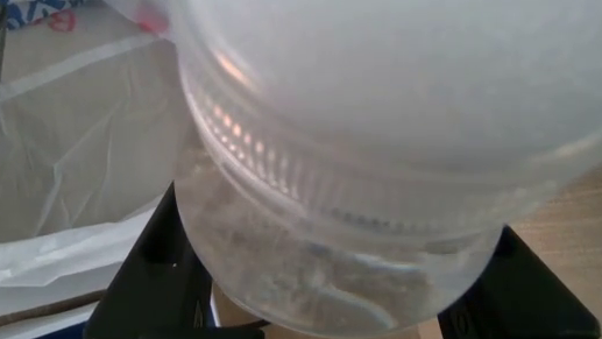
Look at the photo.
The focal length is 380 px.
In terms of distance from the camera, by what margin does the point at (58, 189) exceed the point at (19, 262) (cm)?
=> 6
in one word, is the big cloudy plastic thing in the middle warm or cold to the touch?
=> unknown
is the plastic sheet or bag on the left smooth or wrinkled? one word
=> wrinkled
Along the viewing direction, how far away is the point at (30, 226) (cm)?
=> 19
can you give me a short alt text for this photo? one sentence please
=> a close-up of a cloudy, ridged plastic object between black gripper fingers, with wrinkled plastic off to the left.
